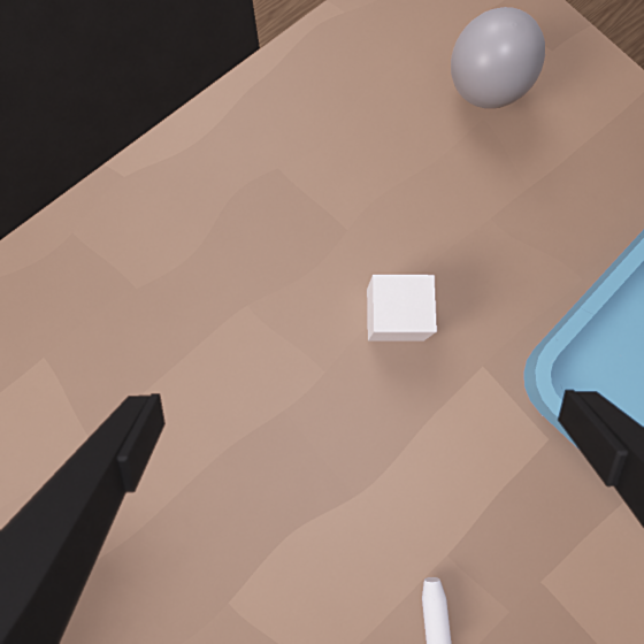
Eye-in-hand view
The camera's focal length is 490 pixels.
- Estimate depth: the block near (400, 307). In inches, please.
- 8.1 in
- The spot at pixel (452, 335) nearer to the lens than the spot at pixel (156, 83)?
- yes
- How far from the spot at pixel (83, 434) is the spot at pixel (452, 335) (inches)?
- 6.9 in
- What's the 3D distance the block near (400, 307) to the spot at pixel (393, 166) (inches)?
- 3.3 in
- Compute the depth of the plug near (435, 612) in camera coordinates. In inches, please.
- 7.7 in
